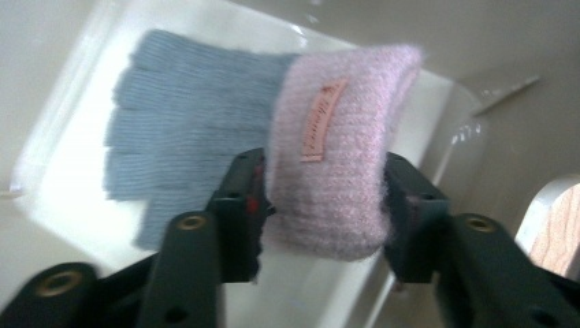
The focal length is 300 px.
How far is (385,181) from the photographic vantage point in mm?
89

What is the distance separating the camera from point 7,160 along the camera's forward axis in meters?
0.180

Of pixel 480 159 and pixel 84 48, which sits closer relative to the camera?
pixel 480 159

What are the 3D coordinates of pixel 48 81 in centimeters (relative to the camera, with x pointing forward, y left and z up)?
(18.5, 15.1, 5.2)

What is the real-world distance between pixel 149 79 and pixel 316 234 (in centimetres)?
12.5

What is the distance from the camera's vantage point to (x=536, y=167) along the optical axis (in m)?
0.139

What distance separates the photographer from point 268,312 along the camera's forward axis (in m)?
0.154

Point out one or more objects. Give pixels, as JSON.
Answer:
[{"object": "bin", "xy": [411, 26]}]

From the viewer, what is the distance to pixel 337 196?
89 mm

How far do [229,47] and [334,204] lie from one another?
12.7 centimetres

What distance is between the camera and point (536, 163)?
139 mm

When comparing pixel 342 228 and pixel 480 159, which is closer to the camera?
pixel 342 228

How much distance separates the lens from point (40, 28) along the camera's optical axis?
0.170 meters

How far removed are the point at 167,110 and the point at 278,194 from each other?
93mm

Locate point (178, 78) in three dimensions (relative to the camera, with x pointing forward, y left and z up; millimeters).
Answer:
(160, 60, 46)

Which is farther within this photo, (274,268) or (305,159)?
(274,268)

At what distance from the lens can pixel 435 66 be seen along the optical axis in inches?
5.87

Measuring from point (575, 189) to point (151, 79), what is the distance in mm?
217
